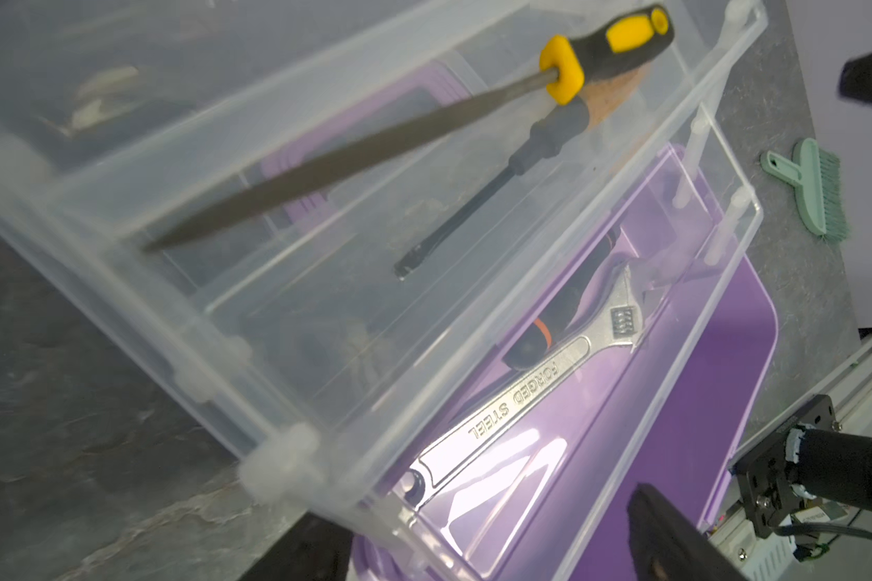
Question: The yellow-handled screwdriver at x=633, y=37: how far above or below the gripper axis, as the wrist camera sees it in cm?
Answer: Up: 11.1 centimeters

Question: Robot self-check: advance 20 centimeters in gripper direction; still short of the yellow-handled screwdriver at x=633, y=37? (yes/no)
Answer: No

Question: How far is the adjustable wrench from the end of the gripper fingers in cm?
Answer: Roughly 21.3 centimeters

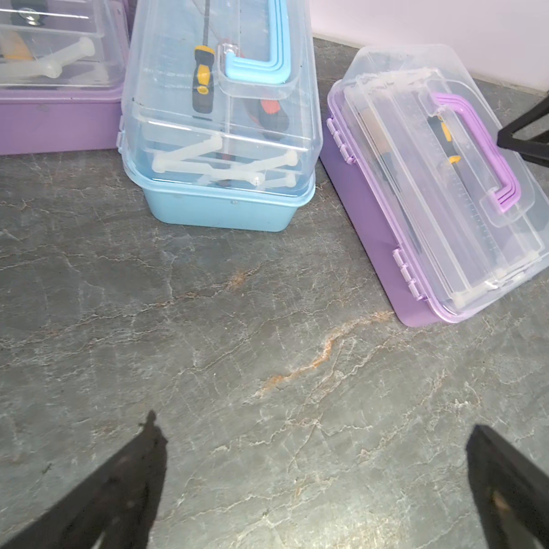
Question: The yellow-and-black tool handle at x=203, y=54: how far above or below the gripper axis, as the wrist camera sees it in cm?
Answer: Up: 12.1 centimeters

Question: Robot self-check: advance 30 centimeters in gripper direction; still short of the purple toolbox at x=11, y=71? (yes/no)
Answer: No

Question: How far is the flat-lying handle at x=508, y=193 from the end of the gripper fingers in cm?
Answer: Roughly 35.7 centimeters

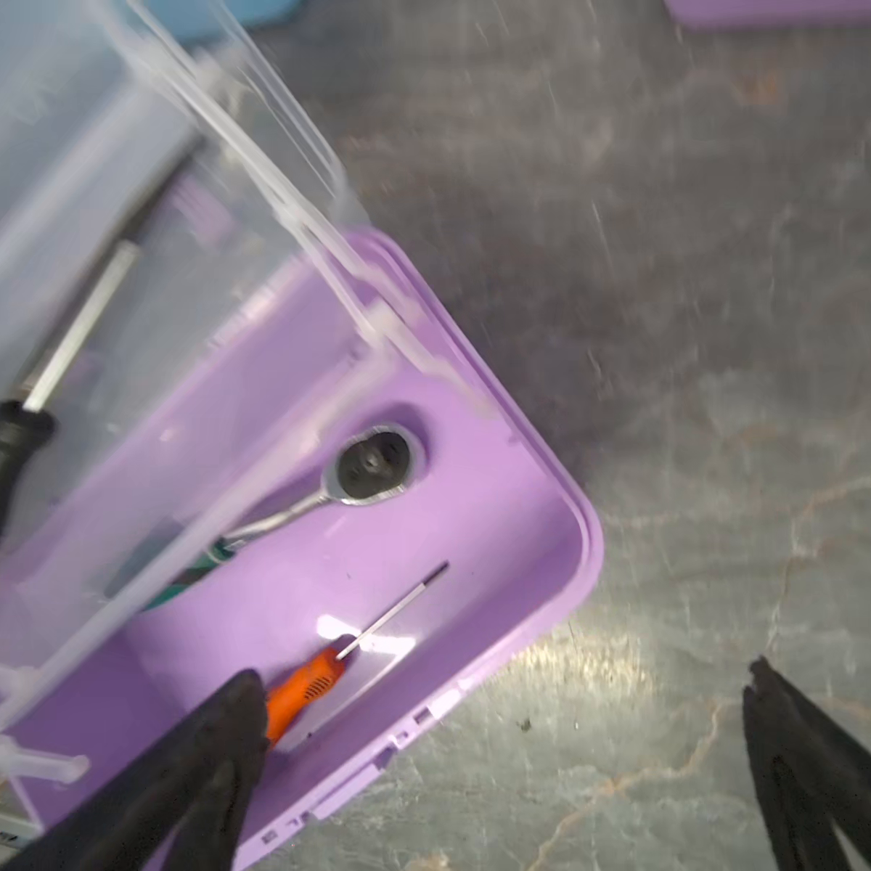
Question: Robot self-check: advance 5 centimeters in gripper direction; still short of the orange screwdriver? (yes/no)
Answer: Yes

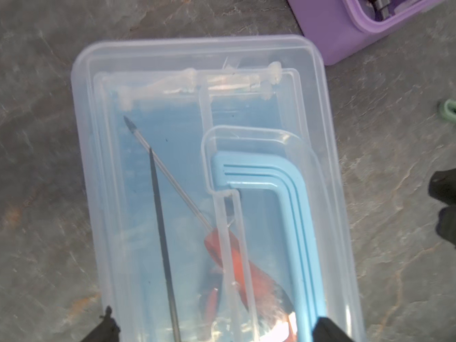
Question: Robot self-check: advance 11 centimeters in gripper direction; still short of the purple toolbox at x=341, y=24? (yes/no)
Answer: Yes

